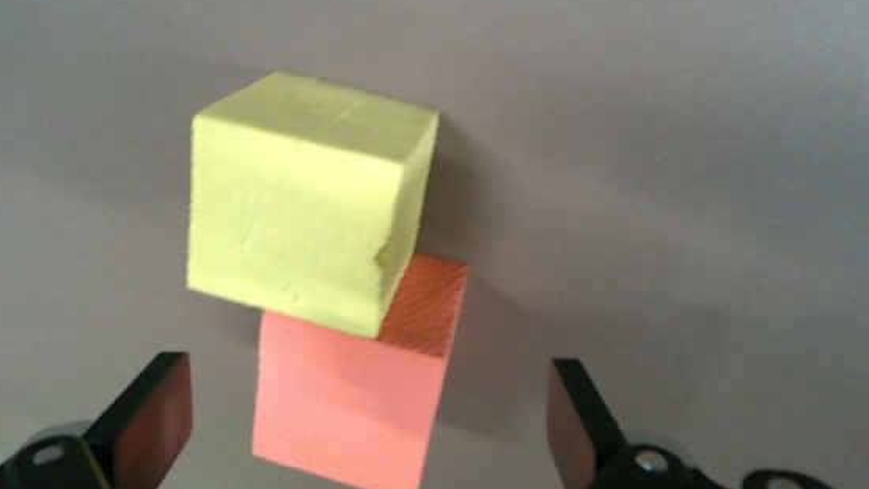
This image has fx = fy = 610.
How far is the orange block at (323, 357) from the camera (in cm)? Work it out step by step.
Physical span ~ 6.1 cm
Edge pixels: (258, 342), (442, 385)
Span in pixels = sqrt((442 - 258)**2 + (385 - 342)**2) = 189 px
Depth = focal length * physical span / span in pixels = 610 * 6.1 / 189 = 19.7 cm
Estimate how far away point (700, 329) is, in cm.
22.3
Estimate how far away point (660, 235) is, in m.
0.215
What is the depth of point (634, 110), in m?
0.203
